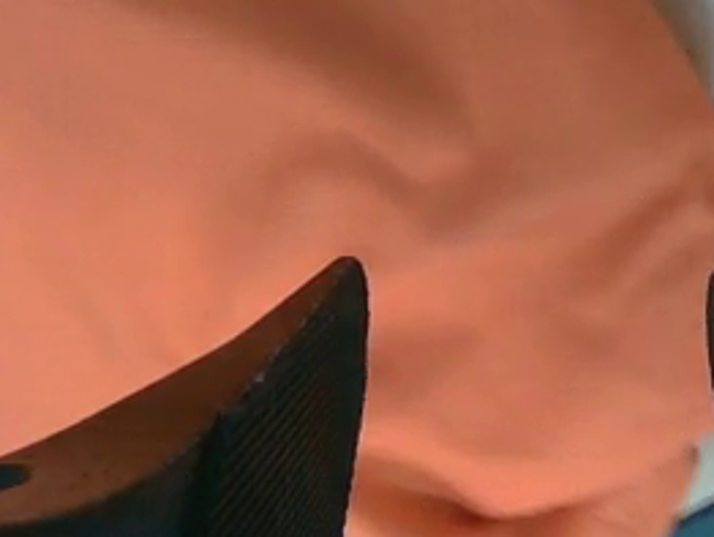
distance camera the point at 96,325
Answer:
About 9.2 inches.
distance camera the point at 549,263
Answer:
About 7.8 inches.
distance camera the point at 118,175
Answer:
About 7.7 inches.
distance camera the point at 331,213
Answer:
About 7.7 inches.
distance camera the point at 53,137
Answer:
About 7.4 inches.
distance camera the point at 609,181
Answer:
About 7.0 inches.
